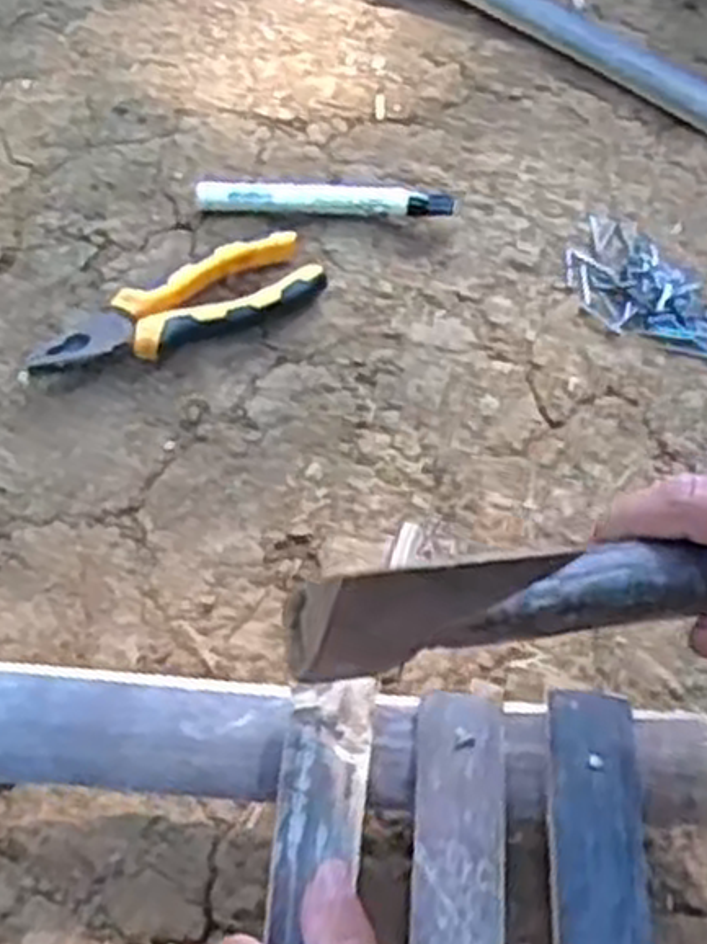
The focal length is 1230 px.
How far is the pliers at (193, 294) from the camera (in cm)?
63.8
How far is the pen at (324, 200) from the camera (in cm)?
69.5
